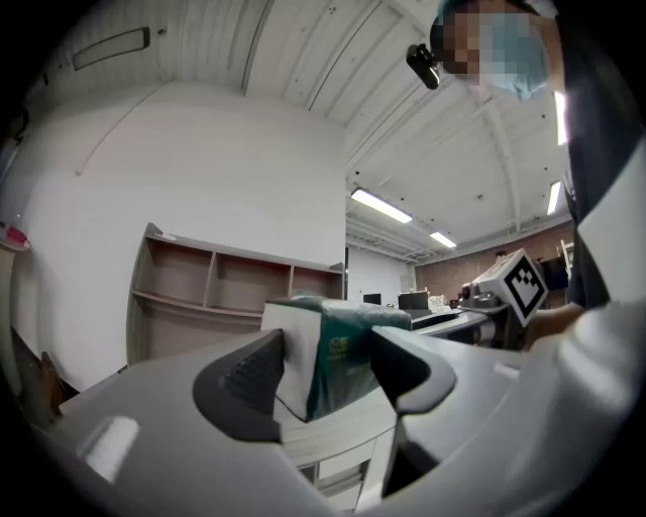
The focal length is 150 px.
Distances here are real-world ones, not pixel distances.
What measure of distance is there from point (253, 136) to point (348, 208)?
7.395ft

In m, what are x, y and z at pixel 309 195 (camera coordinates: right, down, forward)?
(-0.093, -0.382, 0.905)

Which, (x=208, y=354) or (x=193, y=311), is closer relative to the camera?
(x=208, y=354)

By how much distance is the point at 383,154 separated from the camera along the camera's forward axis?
5.345 ft

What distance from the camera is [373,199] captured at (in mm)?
1912

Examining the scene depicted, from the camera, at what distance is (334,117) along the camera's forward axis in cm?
124.6

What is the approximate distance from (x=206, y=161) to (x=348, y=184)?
6.556 ft

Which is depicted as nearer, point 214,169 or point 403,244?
point 214,169

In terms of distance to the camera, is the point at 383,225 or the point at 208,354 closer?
the point at 208,354

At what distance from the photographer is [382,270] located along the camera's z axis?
458.0cm

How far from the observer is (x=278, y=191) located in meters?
0.81

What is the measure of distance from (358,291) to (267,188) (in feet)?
12.14

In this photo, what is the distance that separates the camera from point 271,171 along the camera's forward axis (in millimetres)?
815

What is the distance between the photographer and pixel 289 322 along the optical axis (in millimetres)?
107

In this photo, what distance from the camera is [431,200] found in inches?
91.53

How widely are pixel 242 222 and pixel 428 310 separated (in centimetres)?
261.7

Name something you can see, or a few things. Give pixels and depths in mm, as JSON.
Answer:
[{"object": "shelf", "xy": [218, 283], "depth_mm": 575}, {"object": "pack", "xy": [347, 347], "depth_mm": 96}]

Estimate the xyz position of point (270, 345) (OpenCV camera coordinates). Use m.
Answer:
(-0.037, 0.061, 0.092)
